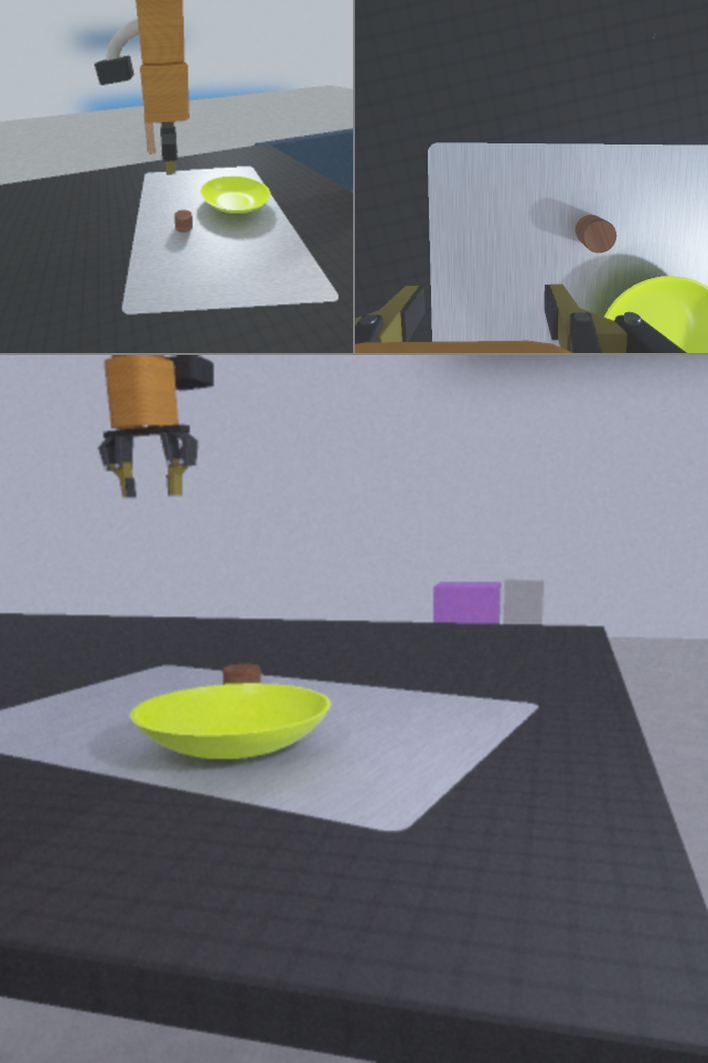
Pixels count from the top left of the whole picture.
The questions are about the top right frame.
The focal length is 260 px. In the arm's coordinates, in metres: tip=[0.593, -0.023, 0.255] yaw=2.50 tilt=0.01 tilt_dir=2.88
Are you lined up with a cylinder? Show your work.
Cylinder: at (596, 233)
Spot straight below the gripper: (497, 216)
Error right in the picture: about 0.101 m
Error up in the picture: about -0.013 m
Picture right, in the arm's axes = (cos(yaw), sin(yaw)) = (cos(2.50), sin(2.50)) = (-0.801, 0.598)
Picture up, in the arm's axes = (-sin(yaw), cos(yaw)) = (-0.598, -0.801)
Move = error right * picture right + error up * picture up = 0.101 * (-0.801, 0.598) + (-0.013) * (-0.598, -0.801) = (-0.073, 0.071) m
Goal = tip + move = (0.593, -0.023) + (-0.073, 0.071) = (0.520, 0.048) m
Length of the move = sqrt((-0.073)^2 + 0.071^2) = 0.102 m
Lined up (within 0.02 m)? 0.102 >= 0.02, so no
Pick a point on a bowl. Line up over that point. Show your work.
Bowl: at (679, 321)
Spot straight below the gripper: (497, 216)
Error right in the picture: about 0.212 m
Error up in the picture: about -0.127 m
Picture right, in the arm's axes = (cos(yaw), sin(yaw)) = (cos(2.50), sin(2.50)) = (-0.801, 0.598)
Picture up, in the arm's axes = (-sin(yaw), cos(yaw)) = (-0.598, -0.801)
Move = error right * picture right + error up * picture up = 0.212 * (-0.801, 0.598) + (-0.127) * (-0.598, -0.801) = (-0.094, 0.229) m
Goal = tip + move = (0.593, -0.023) + (-0.094, 0.229) = (0.499, 0.206) m
Length of the move = sqrt((-0.094)^2 + 0.229^2) = 0.248 m
Already lined up (within 0.02 m)? 0.248 >= 0.02, so no
